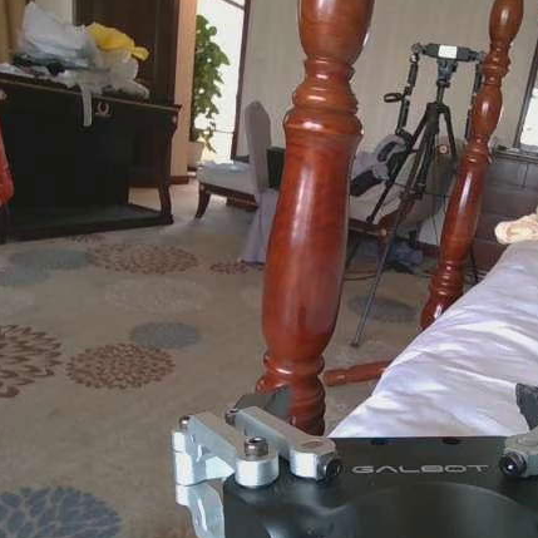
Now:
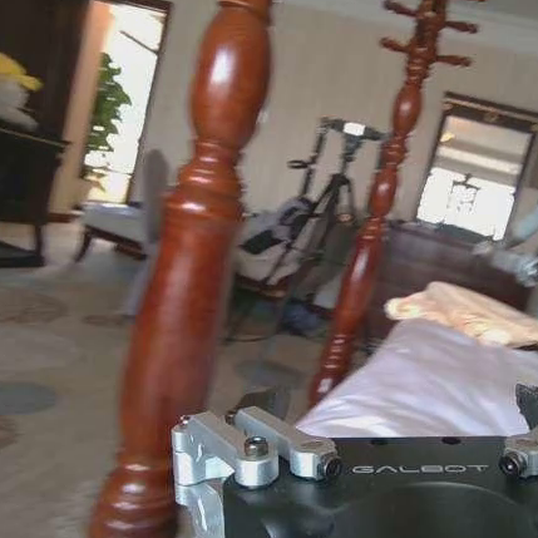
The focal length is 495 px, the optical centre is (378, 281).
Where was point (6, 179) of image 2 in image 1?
[133, 147]
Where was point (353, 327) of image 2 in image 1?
[462, 254]
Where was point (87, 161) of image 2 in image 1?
[195, 124]
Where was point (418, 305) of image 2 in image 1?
[528, 227]
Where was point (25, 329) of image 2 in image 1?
[166, 278]
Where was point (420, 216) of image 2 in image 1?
[523, 141]
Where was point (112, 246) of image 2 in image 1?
[226, 201]
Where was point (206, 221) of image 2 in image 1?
[325, 138]
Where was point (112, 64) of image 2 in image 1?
[207, 25]
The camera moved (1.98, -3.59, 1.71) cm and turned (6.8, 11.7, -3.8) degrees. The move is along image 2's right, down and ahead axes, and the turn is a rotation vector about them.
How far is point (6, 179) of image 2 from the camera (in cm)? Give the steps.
Match in image 1: (133, 147)
Lens distortion: small
With the camera's turn undone = (133, 147) rotated by (-6.8, -11.7, 3.8) degrees = (10, 174)
Shift in y = 174 - 179 = -5 px, too small to triangulate
Estimated depth ≈ 300.9 cm
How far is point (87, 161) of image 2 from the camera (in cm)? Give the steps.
Match in image 1: (195, 124)
Lens distortion: small
With the camera's turn undone = (195, 124) rotated by (-6.8, -11.7, 3.8) degrees = (88, 158)
Shift in y = 158 - 161 = -3 px, too small to triangulate
Estimated depth ≈ 495.0 cm
